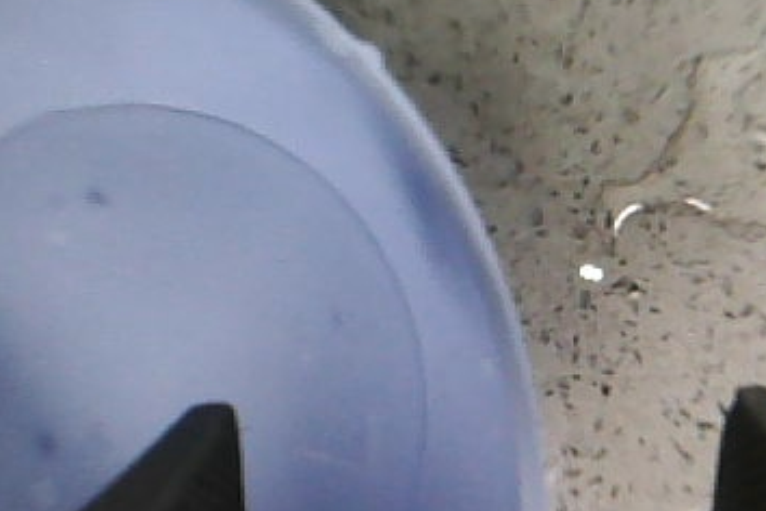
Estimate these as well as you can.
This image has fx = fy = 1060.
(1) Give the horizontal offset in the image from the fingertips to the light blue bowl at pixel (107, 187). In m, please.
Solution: left 0.069
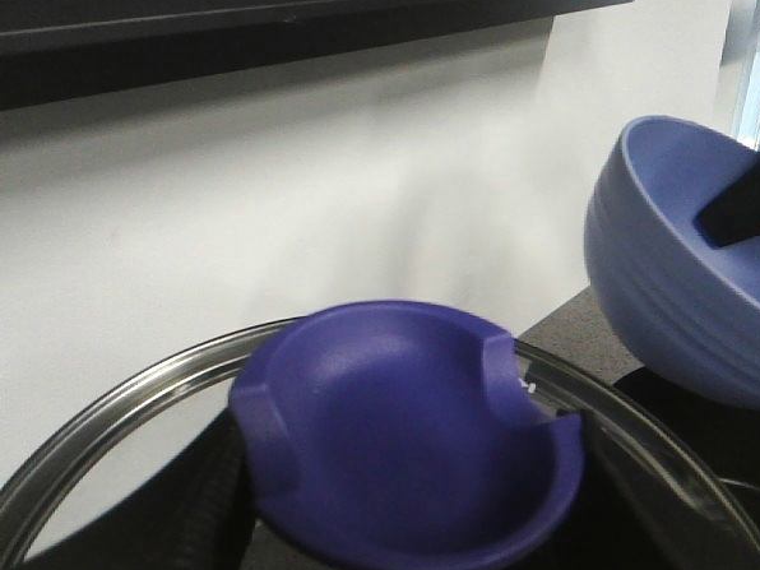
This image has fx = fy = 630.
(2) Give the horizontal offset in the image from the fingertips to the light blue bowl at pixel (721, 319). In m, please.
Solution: right 0.111
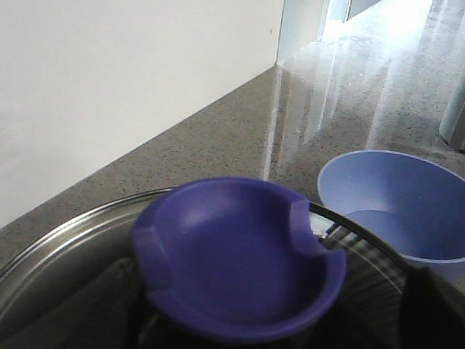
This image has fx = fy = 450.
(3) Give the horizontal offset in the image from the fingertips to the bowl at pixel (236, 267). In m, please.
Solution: left 0.011
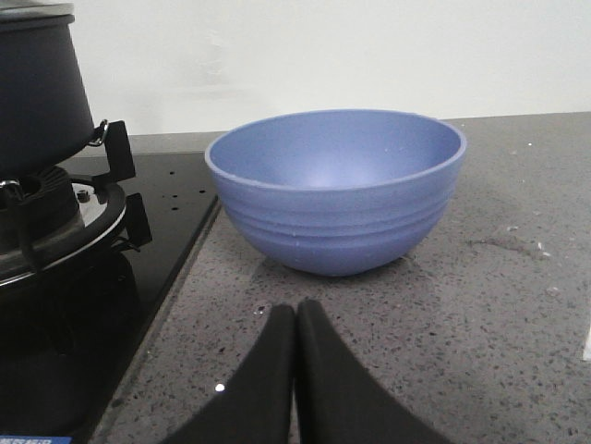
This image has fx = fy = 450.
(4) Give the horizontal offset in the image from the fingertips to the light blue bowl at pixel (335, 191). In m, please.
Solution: right 0.017
